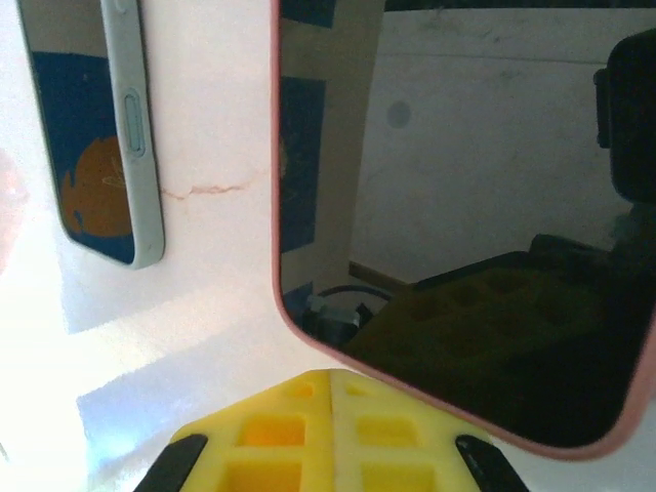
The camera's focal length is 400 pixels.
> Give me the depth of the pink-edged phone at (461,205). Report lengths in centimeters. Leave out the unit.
7.6
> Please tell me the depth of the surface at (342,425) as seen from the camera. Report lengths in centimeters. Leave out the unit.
6.7
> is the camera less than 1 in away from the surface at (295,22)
No
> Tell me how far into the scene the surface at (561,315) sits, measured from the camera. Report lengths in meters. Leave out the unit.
0.063
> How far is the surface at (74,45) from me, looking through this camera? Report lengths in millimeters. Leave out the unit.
137
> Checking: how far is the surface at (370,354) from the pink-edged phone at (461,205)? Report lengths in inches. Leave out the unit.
1.4
